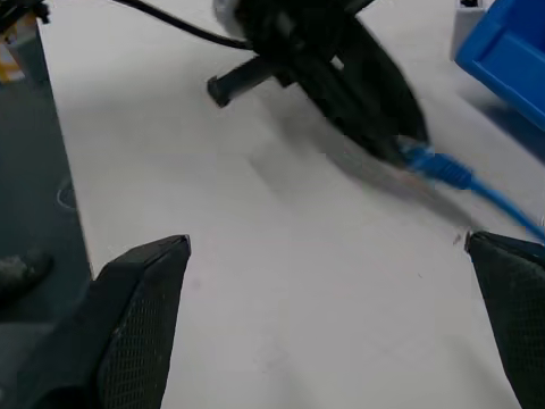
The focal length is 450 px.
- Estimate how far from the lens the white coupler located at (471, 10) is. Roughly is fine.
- 27 centimetres
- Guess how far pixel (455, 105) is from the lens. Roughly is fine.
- 27 centimetres
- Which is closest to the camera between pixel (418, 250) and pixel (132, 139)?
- pixel (418, 250)
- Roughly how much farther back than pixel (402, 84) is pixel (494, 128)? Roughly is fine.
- 5 centimetres
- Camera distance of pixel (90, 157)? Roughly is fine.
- 29 centimetres
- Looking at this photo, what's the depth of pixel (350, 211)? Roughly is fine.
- 23 centimetres
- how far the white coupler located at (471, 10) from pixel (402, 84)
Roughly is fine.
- 11 centimetres
